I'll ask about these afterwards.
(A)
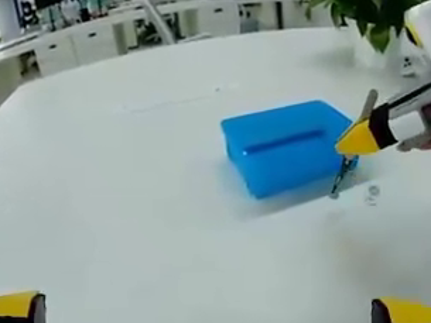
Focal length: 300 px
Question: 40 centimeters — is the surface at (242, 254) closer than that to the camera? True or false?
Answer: True.

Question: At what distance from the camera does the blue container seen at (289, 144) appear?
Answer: 43.4 centimeters.

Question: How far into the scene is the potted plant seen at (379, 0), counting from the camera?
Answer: 51.3 centimeters.

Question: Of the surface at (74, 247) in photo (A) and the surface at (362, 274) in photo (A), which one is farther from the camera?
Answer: The surface at (74, 247) in photo (A).

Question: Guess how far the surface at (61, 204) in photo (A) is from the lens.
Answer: 38.1 centimeters.

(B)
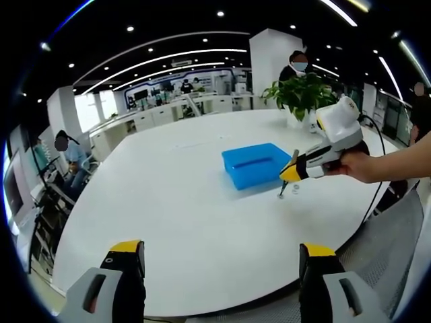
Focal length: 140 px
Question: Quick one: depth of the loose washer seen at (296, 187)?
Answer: 32.9 centimeters.

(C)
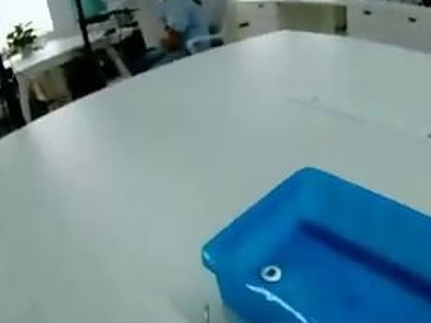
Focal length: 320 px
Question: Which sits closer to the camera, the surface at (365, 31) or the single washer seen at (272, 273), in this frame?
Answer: The single washer seen at (272, 273).

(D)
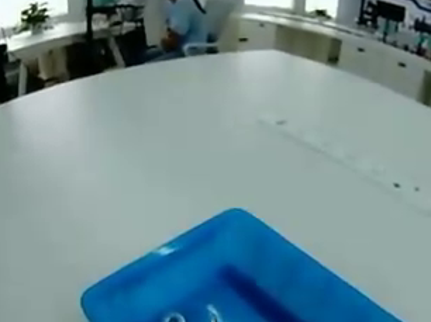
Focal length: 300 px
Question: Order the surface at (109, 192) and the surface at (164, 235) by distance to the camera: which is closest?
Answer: The surface at (164, 235).

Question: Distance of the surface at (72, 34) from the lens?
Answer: 172.4 centimeters.

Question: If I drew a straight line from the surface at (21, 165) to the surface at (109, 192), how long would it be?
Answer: 15.2 centimeters.

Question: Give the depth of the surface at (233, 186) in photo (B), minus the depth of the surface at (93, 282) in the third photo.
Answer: 11.6 centimeters.

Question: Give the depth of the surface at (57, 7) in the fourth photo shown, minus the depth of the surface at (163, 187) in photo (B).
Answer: 309.4 centimeters.

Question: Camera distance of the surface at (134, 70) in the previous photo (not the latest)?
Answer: 225.9 centimeters.

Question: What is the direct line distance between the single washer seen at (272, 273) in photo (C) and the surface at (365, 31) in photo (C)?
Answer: 262.6 centimeters.

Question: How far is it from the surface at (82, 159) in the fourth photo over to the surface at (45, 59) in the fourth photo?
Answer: 291.0 centimeters.

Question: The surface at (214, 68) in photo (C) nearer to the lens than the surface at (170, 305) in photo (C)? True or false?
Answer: False.

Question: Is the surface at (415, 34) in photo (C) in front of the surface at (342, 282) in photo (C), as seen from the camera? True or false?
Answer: False.

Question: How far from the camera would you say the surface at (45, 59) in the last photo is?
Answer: 256.9 centimeters.

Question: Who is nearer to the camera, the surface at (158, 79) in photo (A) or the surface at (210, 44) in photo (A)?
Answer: The surface at (158, 79) in photo (A).

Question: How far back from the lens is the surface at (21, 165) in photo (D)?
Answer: 33.3 centimeters.

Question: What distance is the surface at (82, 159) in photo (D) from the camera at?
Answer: 34.9 centimeters.

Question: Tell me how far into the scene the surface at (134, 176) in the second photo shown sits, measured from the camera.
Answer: 44.5 centimeters.

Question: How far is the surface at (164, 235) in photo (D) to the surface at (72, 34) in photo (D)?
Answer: 197.4 centimeters.

